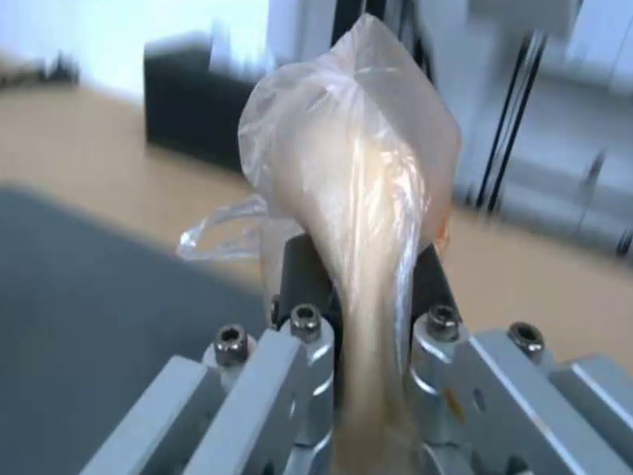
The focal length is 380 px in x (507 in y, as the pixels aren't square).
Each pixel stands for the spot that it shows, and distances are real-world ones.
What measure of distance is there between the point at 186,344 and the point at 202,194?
212 mm

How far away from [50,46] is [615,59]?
264.9 cm

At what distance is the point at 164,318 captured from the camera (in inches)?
11.98

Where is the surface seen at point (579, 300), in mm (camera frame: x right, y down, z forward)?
(331, 60, 468)

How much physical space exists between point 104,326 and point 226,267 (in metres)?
0.11

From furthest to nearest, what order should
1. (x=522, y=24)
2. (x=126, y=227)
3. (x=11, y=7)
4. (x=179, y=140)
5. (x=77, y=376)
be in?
1. (x=522, y=24)
2. (x=11, y=7)
3. (x=179, y=140)
4. (x=126, y=227)
5. (x=77, y=376)

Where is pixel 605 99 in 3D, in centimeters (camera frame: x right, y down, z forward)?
(168.2, -60.2, 215.8)

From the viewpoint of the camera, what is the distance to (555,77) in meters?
2.21

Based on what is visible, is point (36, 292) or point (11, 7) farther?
point (11, 7)

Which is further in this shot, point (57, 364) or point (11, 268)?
point (11, 268)

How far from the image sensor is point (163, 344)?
284 mm

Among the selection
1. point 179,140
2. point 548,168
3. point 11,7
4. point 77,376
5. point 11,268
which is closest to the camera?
point 77,376

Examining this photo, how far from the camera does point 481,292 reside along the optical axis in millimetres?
434

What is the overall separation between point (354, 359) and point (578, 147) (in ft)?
9.63

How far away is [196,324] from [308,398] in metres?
0.24

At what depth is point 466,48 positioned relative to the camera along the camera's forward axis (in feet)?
7.97

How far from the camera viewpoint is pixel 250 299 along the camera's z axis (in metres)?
0.34

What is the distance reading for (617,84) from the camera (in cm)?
212.8

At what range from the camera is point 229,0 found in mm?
541

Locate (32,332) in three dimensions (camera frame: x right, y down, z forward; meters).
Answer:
(-0.204, 0.051, 0.270)

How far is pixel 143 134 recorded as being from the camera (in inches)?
22.11

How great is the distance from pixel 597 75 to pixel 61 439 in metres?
2.73

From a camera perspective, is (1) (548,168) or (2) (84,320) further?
(1) (548,168)
